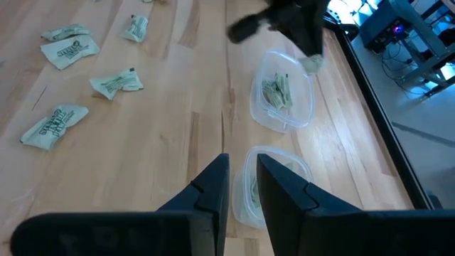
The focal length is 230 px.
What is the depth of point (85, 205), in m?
0.21
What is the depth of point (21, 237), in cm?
3.6
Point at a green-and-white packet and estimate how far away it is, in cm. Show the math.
Location: (43, 134)
Opposite edges: (33, 145), (75, 104)
Size in pixels = sqrt((75 - 33)^2 + (145 - 104)^2) = 59 px
Real size: about 5.5 cm
Distance from the camera = focal length * real size / size in pixels = 230 * 5.5 / 59 = 21.4 cm
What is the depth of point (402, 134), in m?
2.20
